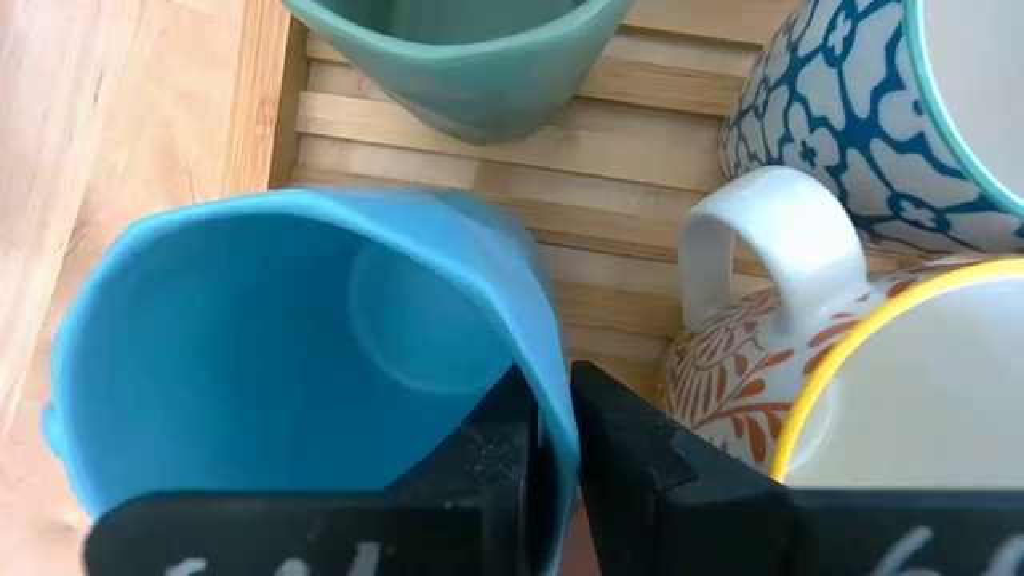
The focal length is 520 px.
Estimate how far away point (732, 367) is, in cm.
11.0
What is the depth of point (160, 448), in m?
0.100
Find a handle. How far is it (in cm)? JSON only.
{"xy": [773, 207], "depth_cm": 9.4}
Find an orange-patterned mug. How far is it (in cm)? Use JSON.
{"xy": [887, 384], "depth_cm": 15.1}
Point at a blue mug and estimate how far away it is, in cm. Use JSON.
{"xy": [300, 322], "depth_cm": 14.3}
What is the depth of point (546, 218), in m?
0.191
